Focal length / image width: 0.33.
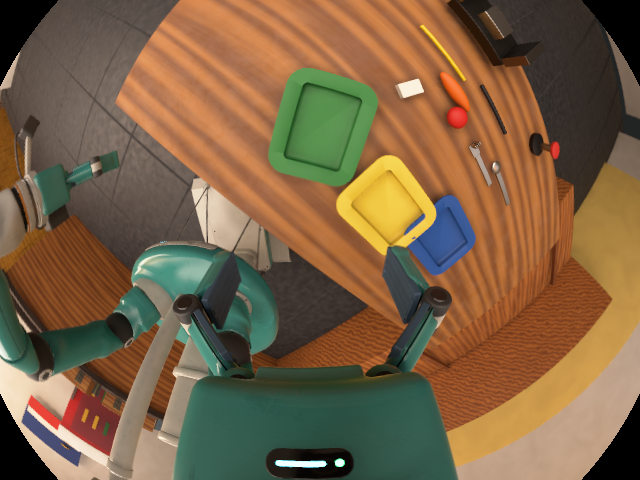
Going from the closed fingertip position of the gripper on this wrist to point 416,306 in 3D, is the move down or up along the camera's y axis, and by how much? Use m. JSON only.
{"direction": "down", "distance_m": 0.020}

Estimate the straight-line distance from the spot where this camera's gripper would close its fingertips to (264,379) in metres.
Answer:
0.089

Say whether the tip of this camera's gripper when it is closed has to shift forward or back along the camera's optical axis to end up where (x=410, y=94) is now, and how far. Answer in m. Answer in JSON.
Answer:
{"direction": "forward", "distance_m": 0.181}

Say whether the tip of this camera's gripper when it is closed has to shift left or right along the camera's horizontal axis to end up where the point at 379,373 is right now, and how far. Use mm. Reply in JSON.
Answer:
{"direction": "right", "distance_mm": 25}

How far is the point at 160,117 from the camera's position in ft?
1.058

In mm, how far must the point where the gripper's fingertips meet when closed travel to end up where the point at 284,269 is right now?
1342

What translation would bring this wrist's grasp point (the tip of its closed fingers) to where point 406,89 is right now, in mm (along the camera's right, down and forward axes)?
(170, -300, 176)

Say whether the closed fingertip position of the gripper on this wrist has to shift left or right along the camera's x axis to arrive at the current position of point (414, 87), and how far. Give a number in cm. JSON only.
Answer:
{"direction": "right", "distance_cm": 18.7}

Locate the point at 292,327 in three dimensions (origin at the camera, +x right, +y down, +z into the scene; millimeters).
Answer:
(-244, 778, 1783)

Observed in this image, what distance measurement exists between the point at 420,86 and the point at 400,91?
0.046 metres

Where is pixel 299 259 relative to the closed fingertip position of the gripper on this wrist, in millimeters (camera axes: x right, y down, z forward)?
(-129, 113, 1268)

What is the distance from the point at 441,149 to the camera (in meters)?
0.388

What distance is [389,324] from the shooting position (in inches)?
54.86

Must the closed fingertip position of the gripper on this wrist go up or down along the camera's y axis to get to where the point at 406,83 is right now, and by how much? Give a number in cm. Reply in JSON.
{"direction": "up", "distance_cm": 31.1}

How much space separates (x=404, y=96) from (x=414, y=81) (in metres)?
0.041

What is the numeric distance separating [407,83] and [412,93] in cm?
2.2

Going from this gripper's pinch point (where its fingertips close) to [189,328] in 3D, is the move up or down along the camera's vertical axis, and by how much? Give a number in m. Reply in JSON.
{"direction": "down", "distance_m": 0.027}

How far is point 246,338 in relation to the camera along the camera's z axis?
0.439m

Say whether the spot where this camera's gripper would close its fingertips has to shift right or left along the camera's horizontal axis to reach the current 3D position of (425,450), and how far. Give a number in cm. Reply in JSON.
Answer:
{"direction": "right", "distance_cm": 3.0}

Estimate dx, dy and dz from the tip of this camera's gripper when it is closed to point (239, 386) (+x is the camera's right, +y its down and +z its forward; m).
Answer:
(-0.016, 0.024, -0.090)
